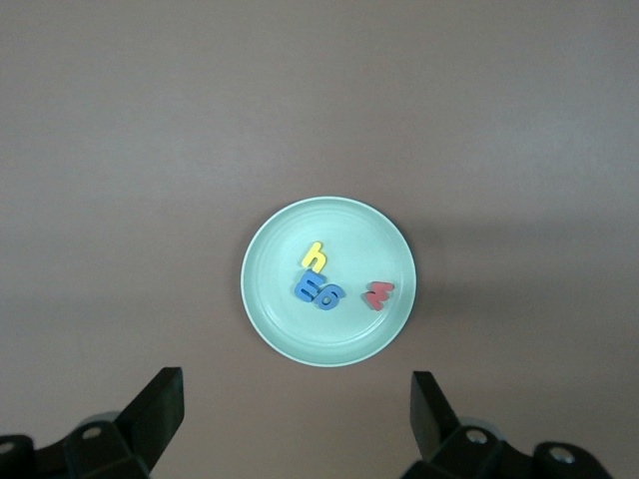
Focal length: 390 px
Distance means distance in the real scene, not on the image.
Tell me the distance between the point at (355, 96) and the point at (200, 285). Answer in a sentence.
That's roughly 28.9cm.

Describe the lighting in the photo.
Dim, soft and uneven

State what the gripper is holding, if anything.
Nothing

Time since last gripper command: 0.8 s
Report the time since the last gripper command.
0.8 s

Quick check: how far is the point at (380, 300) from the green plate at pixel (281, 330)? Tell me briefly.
roughly 12.6cm

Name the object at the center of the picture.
A light teal plate

